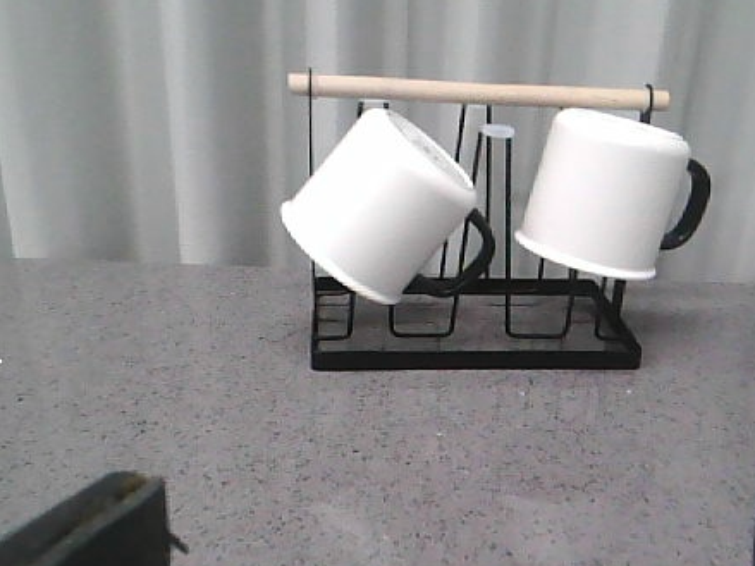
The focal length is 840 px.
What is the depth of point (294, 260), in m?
0.726
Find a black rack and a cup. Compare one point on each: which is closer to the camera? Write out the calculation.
Black rack: at (542, 320), depth ≈ 63.7 cm
Cup: at (611, 171), depth ≈ 48.5 cm
Compare the depths: 48.5 < 63.7
Answer: cup
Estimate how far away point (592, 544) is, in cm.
41.5
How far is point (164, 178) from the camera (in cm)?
68.9
